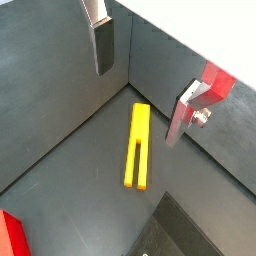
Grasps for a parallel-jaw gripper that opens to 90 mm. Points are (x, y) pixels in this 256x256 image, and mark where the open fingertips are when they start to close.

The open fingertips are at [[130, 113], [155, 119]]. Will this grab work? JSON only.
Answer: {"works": false, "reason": "off_balance"}

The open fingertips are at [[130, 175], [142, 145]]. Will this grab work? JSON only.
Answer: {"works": false, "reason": "too_narrow"}

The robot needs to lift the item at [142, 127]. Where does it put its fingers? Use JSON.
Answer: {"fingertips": [[123, 140], [153, 145]]}

